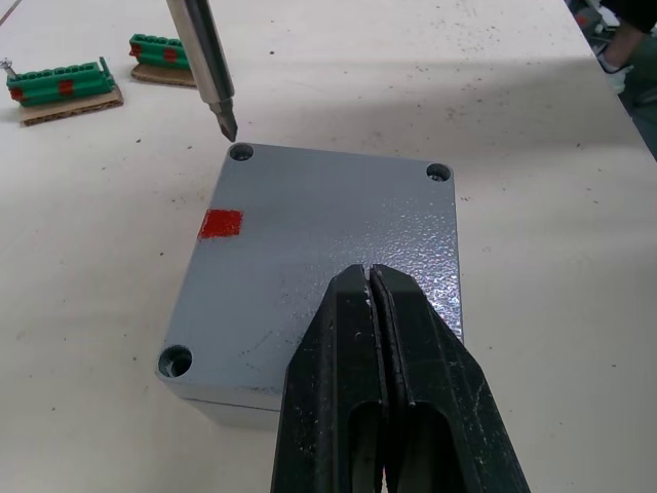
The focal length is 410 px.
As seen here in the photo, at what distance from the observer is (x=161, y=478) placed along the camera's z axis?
4.83 inches

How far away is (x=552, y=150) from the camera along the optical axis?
0.211 metres

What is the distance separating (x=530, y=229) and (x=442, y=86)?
106 millimetres

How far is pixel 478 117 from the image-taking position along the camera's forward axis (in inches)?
8.78

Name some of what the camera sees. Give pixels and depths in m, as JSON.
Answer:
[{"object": "grey lid", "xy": [329, 225], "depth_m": 0.114}]

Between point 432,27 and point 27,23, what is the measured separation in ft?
0.866

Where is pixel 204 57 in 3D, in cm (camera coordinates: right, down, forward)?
(-2.9, -4.5, 9.5)

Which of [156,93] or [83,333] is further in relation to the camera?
[156,93]

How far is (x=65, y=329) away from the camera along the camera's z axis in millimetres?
147

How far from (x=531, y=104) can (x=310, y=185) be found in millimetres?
176

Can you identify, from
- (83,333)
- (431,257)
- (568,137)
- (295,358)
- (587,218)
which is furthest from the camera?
(568,137)

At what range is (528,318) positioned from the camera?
15.6 centimetres

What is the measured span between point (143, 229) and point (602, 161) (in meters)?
0.228

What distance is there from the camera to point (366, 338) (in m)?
0.068

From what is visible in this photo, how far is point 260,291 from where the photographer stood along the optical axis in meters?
0.102

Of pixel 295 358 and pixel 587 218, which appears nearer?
pixel 295 358

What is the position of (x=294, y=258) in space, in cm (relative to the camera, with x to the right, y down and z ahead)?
(-0.9, 0.3, 10.8)

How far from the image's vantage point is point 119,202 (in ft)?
0.593
